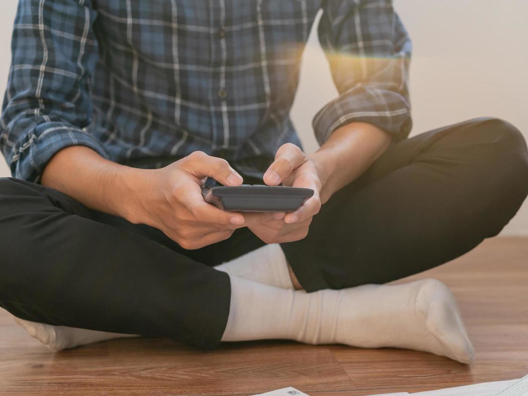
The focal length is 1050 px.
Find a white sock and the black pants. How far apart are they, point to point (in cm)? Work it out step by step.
White sock: pixel (351, 316), depth: about 143.4 cm
Black pants: pixel (180, 283), depth: about 136.4 cm
Offset across the image: about 23.5 cm
Depth offset = 143.4 - 136.4 = 7.0 cm
Total distance = sqrt(offset across the image^2 + depth offset^2) = sqrt(23.5^2 + 7.0^2) = 24.5 cm
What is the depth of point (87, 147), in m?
1.431
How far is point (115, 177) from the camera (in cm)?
134.2
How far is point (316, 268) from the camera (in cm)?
146.4
